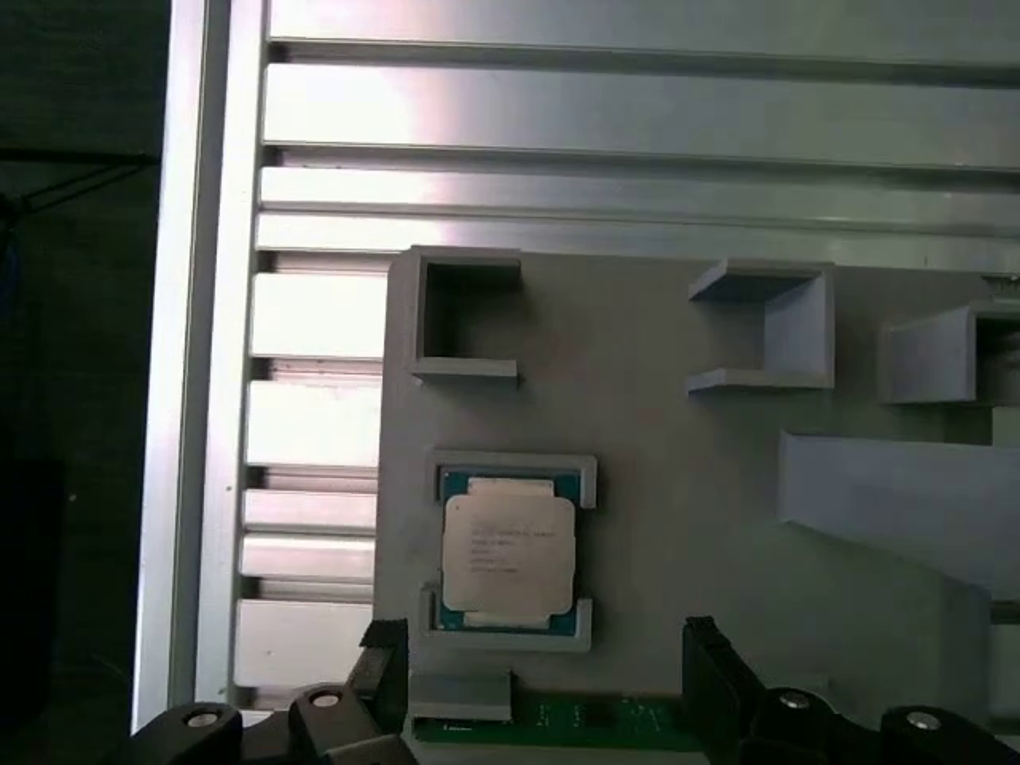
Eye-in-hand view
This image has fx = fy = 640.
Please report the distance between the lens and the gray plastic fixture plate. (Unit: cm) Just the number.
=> 22.2
